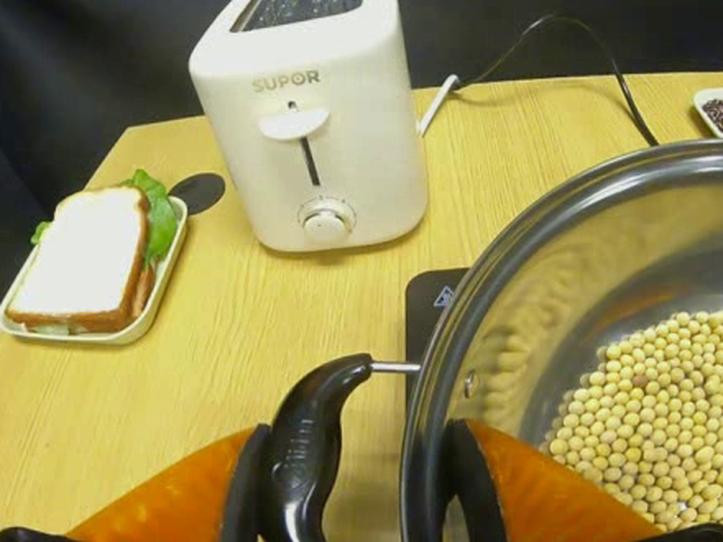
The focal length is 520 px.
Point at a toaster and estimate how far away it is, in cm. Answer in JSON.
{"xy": [298, 53], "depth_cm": 24.1}
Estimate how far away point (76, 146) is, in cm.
61.0
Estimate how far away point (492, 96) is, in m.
0.48
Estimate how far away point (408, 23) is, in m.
0.53
